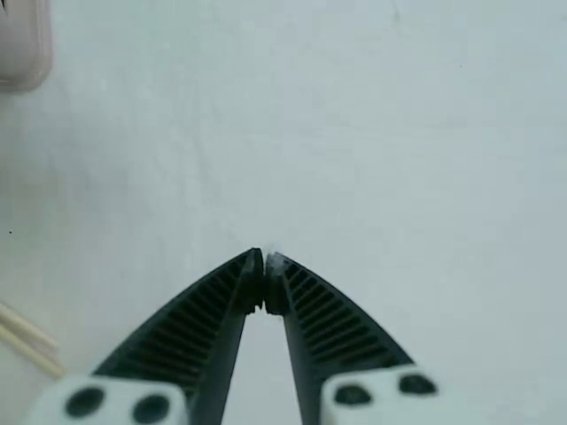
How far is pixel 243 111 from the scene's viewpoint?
0.228 metres

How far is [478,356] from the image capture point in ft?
0.869

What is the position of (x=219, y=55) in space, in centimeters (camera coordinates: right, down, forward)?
(-3.3, -8.4, 22.4)

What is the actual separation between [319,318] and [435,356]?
19.4cm

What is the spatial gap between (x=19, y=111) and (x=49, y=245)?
71 mm

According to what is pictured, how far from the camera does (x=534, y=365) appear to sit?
27.4cm

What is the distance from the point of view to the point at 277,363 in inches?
9.37

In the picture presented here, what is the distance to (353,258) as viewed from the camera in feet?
0.804

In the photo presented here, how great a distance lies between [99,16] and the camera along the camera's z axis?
0.694 ft

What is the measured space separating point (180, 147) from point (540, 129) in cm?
23.3

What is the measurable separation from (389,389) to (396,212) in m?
0.184

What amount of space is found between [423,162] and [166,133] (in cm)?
15.5

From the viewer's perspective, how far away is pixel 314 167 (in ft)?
0.780

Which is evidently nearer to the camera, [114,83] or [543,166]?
[114,83]

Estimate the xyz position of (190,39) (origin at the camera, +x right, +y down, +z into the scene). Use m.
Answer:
(-0.048, -0.092, 0.221)

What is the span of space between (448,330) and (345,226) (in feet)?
0.323

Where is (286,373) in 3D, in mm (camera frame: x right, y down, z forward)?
(5, 99, 239)

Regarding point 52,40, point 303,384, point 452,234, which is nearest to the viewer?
point 303,384

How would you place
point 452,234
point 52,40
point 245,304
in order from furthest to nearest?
point 452,234 > point 52,40 > point 245,304

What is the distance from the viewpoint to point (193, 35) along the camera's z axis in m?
0.221

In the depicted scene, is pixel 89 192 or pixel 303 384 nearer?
pixel 303 384

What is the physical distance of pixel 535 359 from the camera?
0.274 metres

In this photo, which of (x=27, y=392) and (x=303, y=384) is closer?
(x=303, y=384)
